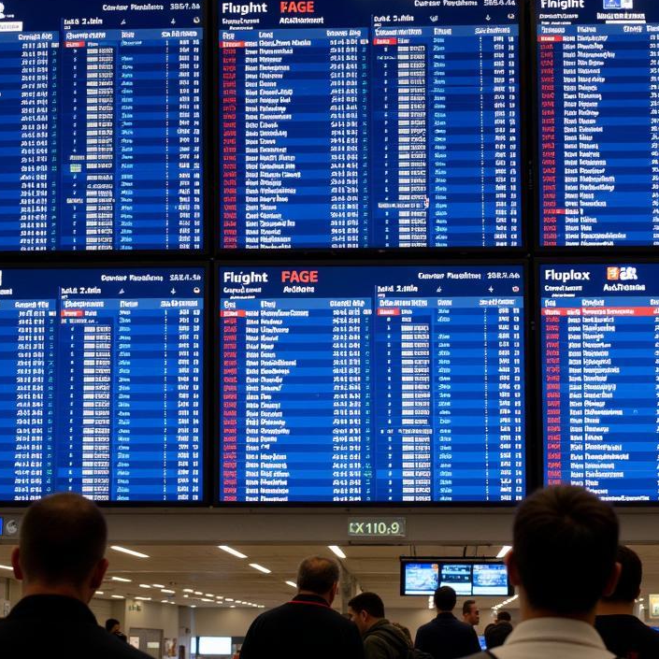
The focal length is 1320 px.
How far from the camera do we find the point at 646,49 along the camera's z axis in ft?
19.3

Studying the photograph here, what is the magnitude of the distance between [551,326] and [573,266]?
284 millimetres

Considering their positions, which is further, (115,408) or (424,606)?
(424,606)

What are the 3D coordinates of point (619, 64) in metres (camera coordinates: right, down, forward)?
(1.30, -1.18, 5.86)

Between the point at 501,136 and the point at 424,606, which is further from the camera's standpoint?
the point at 424,606

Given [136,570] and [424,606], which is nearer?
[136,570]

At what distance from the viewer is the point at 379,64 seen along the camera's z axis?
5945 mm

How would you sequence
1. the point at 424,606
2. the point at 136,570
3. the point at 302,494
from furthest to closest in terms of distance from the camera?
the point at 424,606, the point at 136,570, the point at 302,494

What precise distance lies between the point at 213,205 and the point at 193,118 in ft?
1.37

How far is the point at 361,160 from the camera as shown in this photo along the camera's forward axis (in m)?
5.89

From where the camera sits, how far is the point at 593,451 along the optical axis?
5.60 m

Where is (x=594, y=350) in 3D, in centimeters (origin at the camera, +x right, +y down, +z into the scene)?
(115, 9, 568)

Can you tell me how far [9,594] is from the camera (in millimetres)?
37098

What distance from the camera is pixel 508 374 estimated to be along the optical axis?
5694mm

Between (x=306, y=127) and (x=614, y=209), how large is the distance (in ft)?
4.68

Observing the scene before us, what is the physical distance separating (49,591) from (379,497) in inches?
131

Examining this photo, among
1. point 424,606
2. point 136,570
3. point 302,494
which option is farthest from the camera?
point 424,606

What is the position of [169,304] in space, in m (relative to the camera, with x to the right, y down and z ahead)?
(-0.71, -0.11, 5.88)

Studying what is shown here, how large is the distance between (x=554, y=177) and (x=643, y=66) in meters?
0.65

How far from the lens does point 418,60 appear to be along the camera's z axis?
5.92 meters

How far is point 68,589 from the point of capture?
242 cm

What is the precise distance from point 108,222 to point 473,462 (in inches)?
76.5

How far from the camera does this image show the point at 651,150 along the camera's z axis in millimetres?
5796
